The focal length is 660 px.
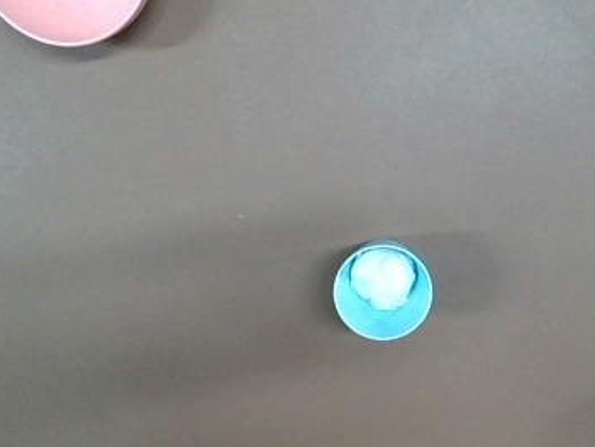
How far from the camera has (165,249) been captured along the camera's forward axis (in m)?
0.61

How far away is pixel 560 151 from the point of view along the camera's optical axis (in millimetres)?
543

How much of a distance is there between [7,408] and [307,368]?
29.4 cm

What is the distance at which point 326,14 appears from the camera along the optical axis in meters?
0.56

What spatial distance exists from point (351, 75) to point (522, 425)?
0.36 meters

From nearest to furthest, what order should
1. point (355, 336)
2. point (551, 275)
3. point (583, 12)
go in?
1. point (583, 12)
2. point (551, 275)
3. point (355, 336)

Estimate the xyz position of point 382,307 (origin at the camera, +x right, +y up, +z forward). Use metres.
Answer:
(0.073, -0.073, 0.561)

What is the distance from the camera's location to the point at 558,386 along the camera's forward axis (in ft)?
1.89

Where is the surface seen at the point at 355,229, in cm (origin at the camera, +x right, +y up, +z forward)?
(5.2, -0.6, 58.2)

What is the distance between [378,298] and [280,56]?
0.720 ft

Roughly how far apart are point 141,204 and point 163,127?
7.0 centimetres

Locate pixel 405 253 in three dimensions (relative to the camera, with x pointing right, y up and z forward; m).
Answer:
(0.091, -0.025, 0.546)

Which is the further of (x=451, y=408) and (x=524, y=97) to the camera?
(x=451, y=408)

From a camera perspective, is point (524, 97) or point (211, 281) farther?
point (211, 281)

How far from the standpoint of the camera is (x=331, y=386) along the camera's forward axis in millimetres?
608

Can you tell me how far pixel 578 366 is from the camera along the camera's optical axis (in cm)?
57.0

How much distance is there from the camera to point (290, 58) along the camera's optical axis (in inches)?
22.28

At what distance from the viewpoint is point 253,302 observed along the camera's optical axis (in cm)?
60.6

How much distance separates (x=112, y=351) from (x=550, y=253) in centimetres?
41.2

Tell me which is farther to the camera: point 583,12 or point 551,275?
point 551,275

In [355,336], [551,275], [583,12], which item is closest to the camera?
[583,12]

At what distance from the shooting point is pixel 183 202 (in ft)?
1.97

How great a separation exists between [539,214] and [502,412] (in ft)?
0.63
